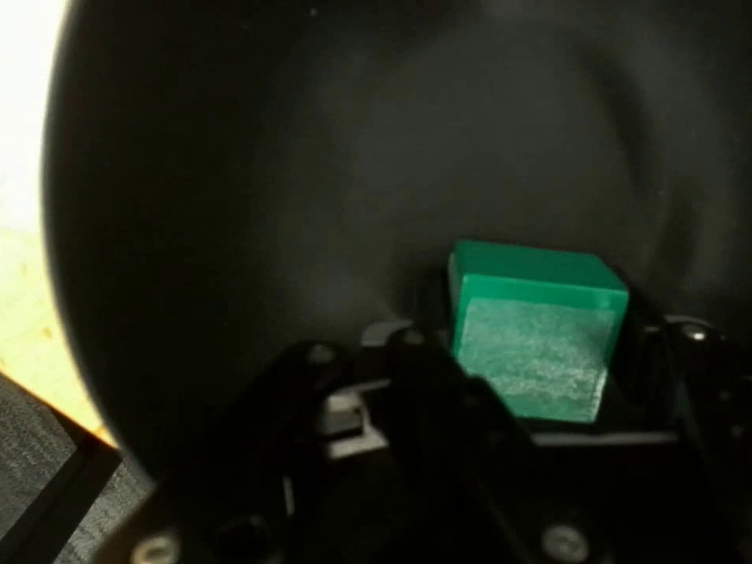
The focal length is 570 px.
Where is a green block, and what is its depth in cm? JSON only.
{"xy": [538, 298], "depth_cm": 14.6}
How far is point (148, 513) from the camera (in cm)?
8.0
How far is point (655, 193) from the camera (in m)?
0.18
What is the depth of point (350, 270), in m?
0.18
